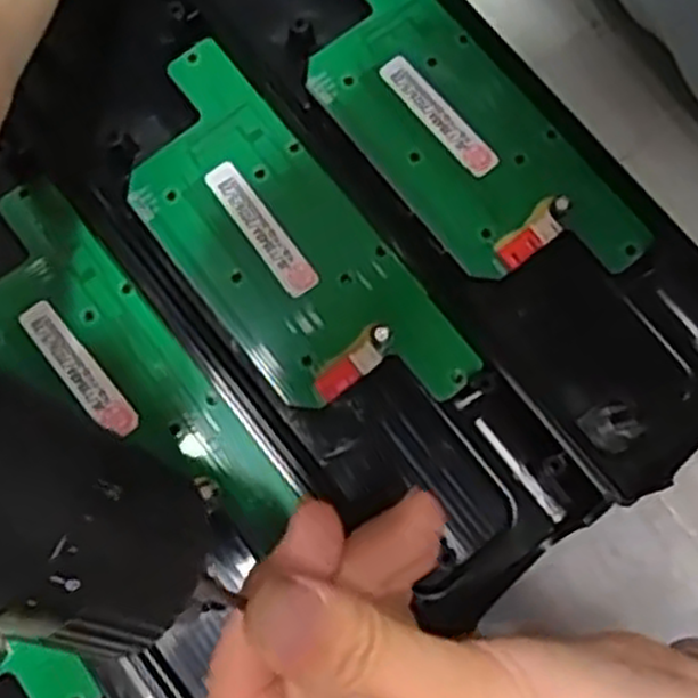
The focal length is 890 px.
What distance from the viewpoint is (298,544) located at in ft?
0.661

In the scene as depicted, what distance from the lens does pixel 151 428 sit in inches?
10.50

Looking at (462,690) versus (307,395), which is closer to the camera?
(462,690)

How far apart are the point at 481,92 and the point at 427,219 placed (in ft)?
0.158

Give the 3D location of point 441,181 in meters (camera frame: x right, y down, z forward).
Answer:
(0.030, -0.053, 0.280)

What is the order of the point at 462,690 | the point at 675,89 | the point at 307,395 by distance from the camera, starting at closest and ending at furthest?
the point at 462,690 < the point at 307,395 < the point at 675,89

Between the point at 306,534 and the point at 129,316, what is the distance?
0.105 m

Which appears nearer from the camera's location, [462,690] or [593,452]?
[462,690]

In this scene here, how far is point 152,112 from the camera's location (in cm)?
29.3

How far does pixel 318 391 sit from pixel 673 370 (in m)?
0.112

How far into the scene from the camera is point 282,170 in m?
0.279

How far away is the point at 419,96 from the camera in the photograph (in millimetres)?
284

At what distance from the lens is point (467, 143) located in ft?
0.925

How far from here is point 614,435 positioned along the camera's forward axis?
279mm

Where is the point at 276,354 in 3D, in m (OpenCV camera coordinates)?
(-0.022, 0.001, 0.270)

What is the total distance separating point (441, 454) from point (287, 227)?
0.279 ft

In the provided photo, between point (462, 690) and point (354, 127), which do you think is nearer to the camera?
point (462, 690)

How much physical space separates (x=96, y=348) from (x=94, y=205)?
0.049 metres

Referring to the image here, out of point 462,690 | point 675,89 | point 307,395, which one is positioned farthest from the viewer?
point 675,89

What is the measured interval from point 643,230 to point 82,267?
0.575 feet

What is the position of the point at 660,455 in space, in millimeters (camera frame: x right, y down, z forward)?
(95, 32, 274)

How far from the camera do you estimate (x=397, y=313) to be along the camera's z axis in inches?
10.68

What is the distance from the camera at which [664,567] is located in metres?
0.274
